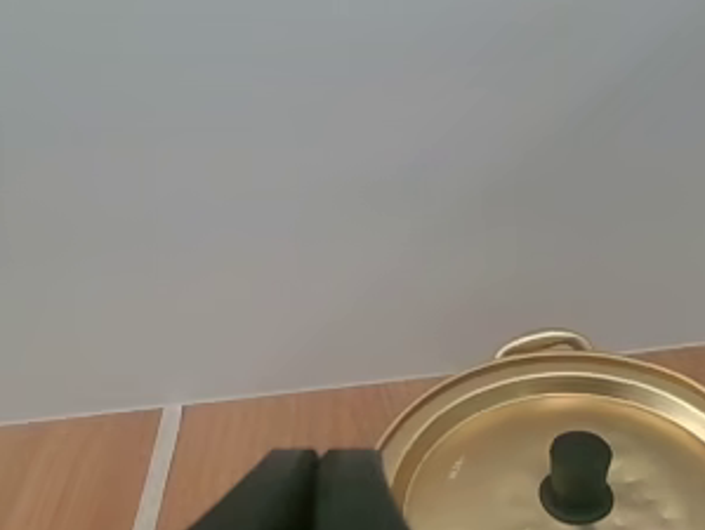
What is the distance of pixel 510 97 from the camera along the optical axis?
1.524 feet

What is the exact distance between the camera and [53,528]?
0.487m

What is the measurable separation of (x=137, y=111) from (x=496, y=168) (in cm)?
18.7

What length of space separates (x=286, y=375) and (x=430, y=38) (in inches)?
8.67

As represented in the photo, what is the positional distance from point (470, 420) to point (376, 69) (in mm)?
181

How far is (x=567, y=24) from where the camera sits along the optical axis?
446mm

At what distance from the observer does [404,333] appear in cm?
53.8

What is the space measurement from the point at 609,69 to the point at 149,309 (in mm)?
285

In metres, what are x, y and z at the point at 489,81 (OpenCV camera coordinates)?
(0.070, -0.093, 0.461)

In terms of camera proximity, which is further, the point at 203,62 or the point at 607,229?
the point at 607,229

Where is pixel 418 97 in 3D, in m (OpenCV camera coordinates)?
(0.034, -0.085, 0.466)

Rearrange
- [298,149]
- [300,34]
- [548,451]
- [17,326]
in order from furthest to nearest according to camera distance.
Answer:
[17,326], [298,149], [300,34], [548,451]

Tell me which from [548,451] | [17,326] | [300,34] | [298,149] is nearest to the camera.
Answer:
[548,451]

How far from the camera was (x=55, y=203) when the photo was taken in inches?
19.61

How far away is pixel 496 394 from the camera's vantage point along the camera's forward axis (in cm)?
40.2

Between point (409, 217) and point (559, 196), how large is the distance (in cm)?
8.3

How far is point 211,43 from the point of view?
1.488 feet

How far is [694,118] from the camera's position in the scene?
0.469 m

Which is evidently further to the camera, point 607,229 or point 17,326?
point 17,326

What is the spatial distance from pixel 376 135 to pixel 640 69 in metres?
0.139

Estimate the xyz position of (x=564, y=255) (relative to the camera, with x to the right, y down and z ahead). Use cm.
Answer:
(12.0, -0.5, 51.1)

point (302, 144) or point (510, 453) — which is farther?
point (302, 144)

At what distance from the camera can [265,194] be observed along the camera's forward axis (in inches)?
19.45
